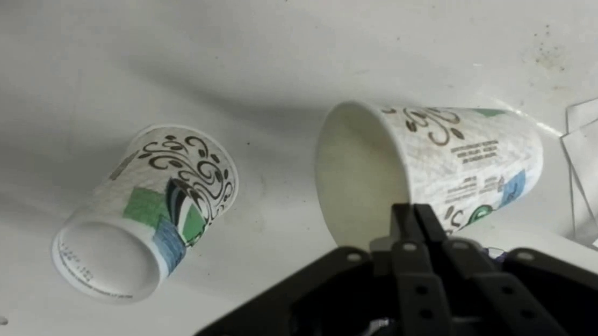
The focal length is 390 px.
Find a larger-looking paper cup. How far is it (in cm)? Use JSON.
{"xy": [124, 239], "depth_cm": 21.4}
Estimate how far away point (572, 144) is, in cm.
29.7
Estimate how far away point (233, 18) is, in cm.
26.0
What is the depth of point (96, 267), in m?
0.23
